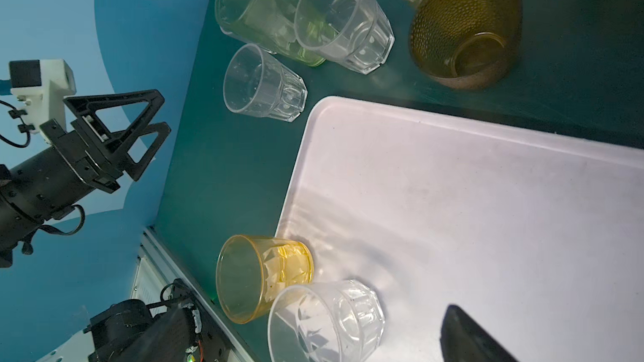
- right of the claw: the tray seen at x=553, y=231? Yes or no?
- Yes
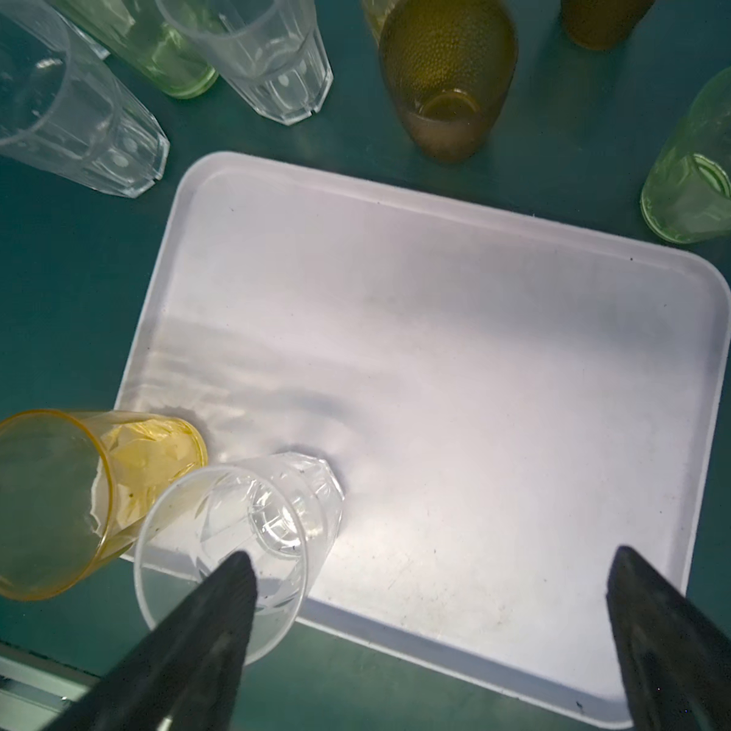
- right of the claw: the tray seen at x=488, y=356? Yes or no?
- Yes
